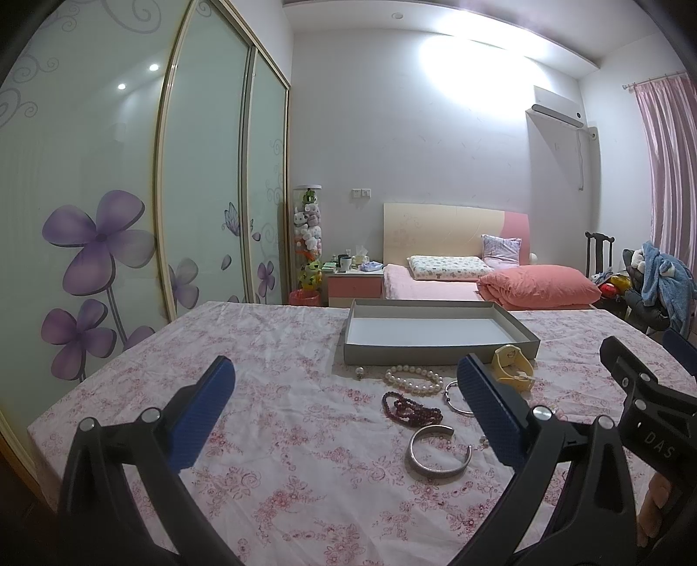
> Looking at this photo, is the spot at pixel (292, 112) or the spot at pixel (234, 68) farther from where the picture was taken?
spot at pixel (292, 112)
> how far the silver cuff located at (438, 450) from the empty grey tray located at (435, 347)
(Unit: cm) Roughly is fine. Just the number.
17
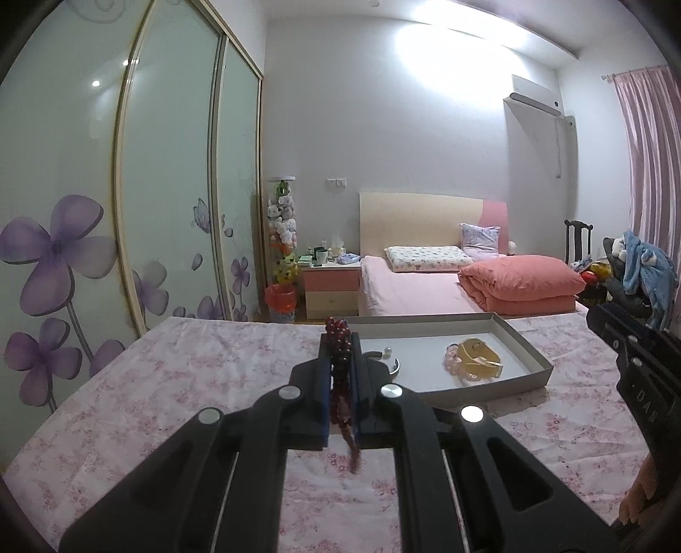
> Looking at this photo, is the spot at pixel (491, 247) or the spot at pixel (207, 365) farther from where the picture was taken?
spot at pixel (491, 247)
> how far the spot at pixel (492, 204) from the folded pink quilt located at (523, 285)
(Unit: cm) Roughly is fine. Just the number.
137
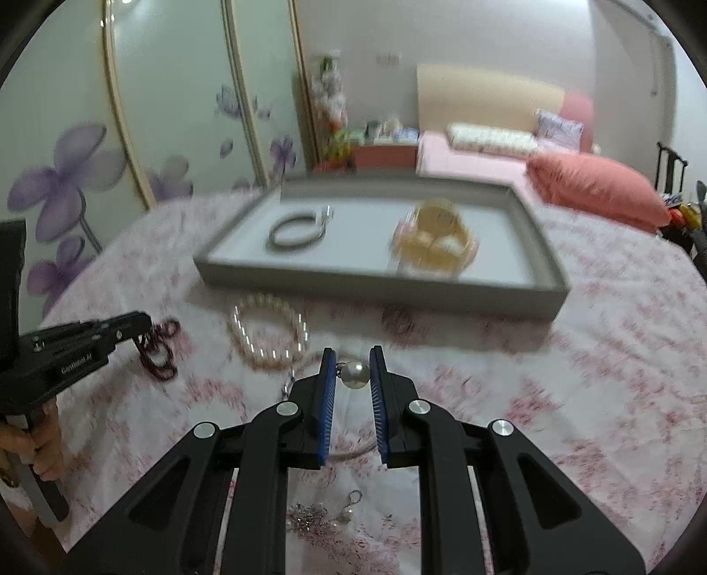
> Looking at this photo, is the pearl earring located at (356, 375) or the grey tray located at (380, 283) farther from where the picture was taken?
grey tray
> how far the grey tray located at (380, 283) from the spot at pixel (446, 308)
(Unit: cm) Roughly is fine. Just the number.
5
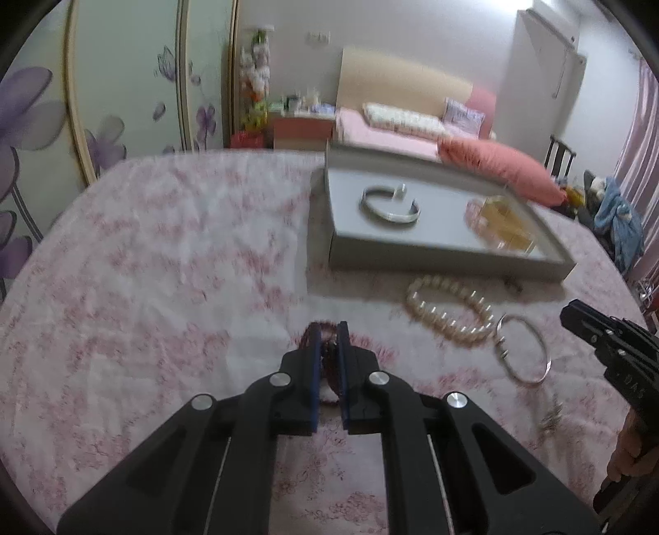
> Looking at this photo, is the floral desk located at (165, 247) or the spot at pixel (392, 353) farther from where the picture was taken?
floral desk located at (165, 247)
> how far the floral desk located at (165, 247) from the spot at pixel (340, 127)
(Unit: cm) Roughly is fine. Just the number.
162
